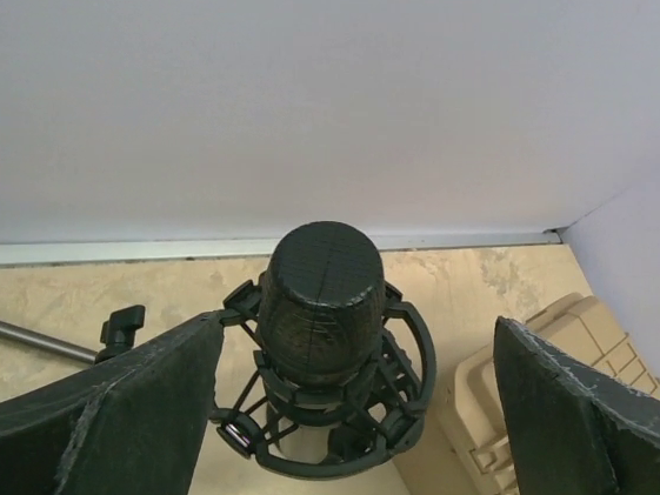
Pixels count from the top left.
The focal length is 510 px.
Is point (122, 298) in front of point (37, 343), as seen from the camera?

nope

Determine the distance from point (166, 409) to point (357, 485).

~18.9in

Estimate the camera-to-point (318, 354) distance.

~6.7in

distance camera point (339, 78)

~16.7in

